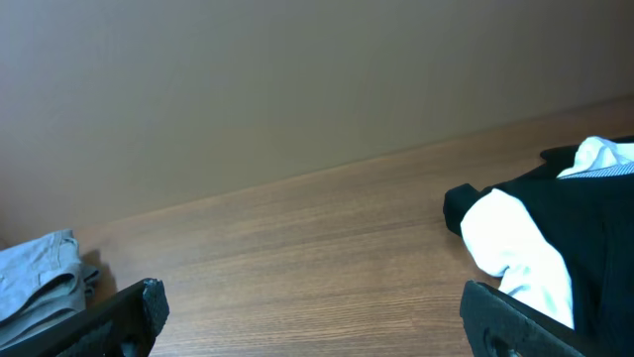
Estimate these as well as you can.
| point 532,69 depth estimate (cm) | 51.1 |
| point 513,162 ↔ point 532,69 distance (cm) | 17.1 |
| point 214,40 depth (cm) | 54.1 |
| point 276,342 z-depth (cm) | 31.3 |
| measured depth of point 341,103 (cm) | 57.5 |
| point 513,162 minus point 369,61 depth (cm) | -7.3 |
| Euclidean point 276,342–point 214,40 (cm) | 47.3 |
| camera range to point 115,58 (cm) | 57.4 |
